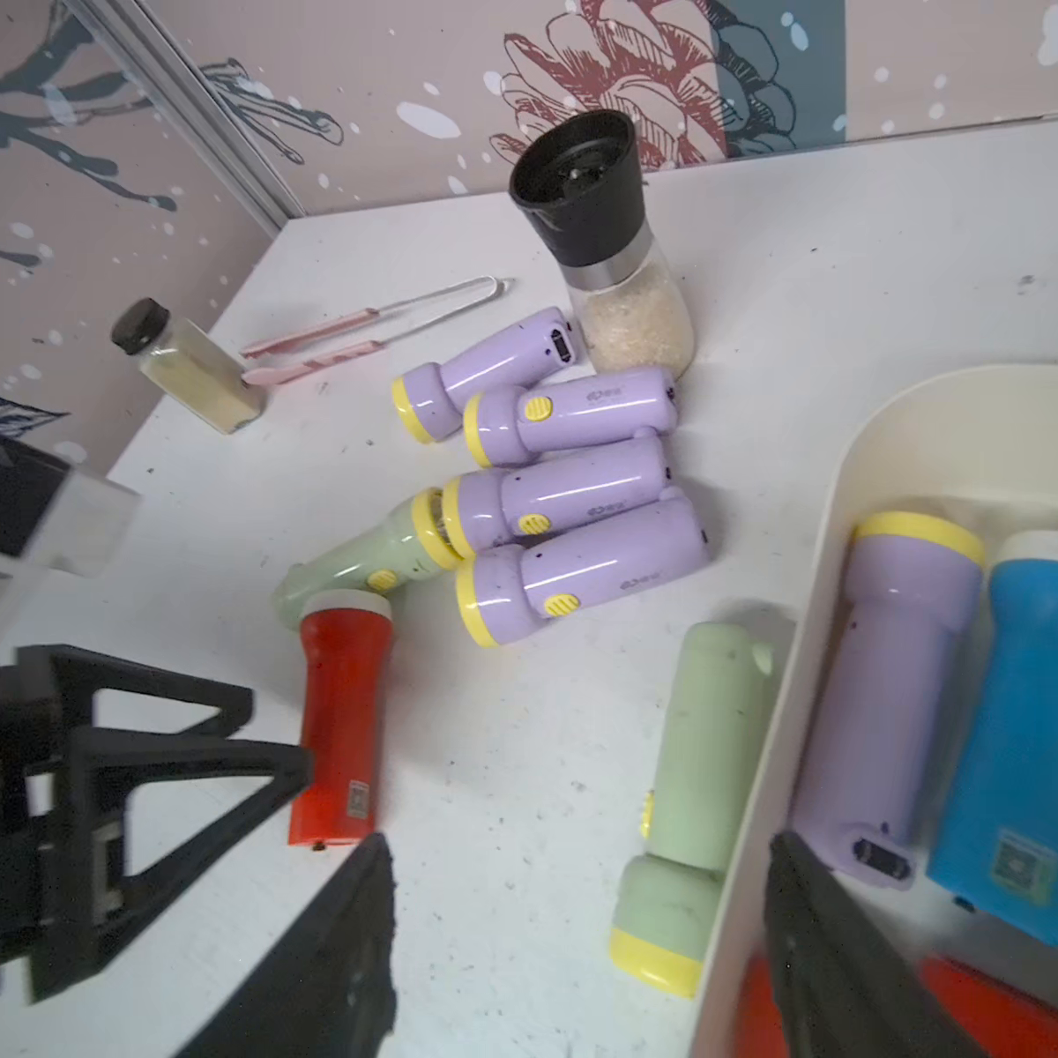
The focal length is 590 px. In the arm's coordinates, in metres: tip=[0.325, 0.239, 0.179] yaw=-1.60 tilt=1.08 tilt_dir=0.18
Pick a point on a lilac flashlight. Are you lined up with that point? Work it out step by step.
Lilac flashlight: at (640, 548)
Where the gripper would land, going straight down: (720, 902)
Error right in the image ≈ -0.022 m
Error up in the image ≈ 0.132 m
Image right, in the arm's axes = (cos(yaw), sin(yaw)) = (cos(-1.60), sin(-1.60)) = (-0.029, -1.000)
Image up, in the arm's axes = (-sin(yaw), cos(yaw)) = (1.000, -0.029)
Move = error right · image right + error up · image up = -0.022 · (-0.029, -1.000) + 0.132 · (1.000, -0.029) = (0.133, 0.018) m
Target = tip + move = (0.325, 0.239) + (0.133, 0.018) = (0.458, 0.257) m
Length of the move = √(0.133² + 0.018²) = 0.134 m
Lined up (within 0.02 m)? 0.134 ≥ 0.02, so no
